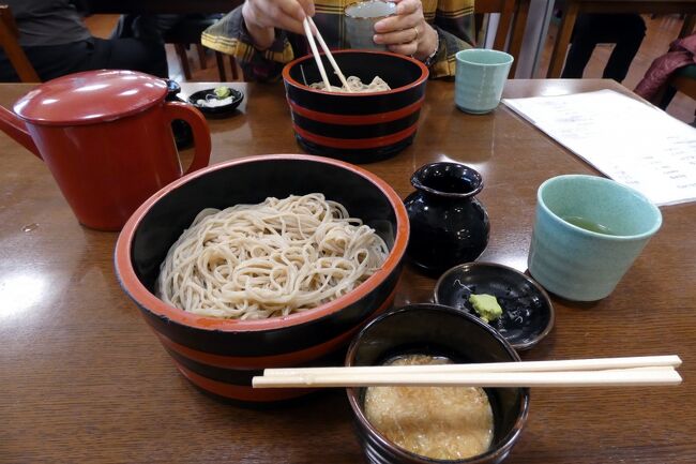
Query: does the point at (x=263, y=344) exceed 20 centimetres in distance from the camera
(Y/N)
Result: Y.
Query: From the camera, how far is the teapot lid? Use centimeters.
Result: Roughly 38.2 centimetres.
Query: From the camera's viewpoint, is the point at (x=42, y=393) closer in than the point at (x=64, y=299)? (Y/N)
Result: Y.
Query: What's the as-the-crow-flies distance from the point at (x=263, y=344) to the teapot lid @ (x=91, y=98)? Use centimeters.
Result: Roughly 25.3 centimetres.
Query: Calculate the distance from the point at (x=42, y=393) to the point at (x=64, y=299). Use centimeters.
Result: Roughly 8.4 centimetres.
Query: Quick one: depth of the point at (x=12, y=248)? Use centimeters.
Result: Roughly 42.0 centimetres.
